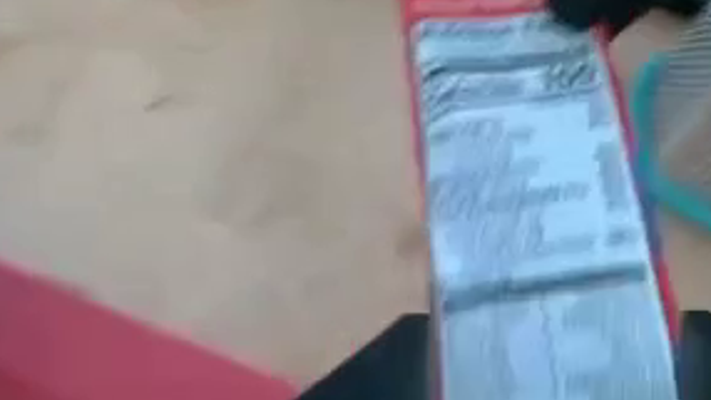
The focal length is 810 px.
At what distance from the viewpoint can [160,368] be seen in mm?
267

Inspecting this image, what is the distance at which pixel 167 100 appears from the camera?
0.380m

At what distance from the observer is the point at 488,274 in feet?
0.423

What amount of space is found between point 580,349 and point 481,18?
2.72 inches

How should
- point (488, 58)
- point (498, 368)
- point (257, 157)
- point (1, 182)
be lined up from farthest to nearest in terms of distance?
point (257, 157), point (1, 182), point (488, 58), point (498, 368)

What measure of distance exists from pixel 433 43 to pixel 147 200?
0.221m

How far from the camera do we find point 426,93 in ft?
0.493

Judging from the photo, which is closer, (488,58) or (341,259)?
(488,58)

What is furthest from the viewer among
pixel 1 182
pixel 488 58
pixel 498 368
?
pixel 1 182

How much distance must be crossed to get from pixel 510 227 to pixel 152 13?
0.315 meters

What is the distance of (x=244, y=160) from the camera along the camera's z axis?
0.369 meters

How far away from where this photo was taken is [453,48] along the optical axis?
6.04 inches

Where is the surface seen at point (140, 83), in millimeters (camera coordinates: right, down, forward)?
(-95, -53, 383)

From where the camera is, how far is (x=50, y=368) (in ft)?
0.969

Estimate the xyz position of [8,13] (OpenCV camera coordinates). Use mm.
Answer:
(-155, -85, 390)

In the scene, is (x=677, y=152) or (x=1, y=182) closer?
(x=1, y=182)

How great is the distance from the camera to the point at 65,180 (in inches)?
13.73

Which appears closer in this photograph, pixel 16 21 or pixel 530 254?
pixel 530 254

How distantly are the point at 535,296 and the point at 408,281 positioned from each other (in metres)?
0.225

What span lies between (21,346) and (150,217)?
0.076 metres

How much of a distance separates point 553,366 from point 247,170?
262 mm

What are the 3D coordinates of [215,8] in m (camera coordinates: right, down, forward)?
(-0.068, -0.096, 0.416)

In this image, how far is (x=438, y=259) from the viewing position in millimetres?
133
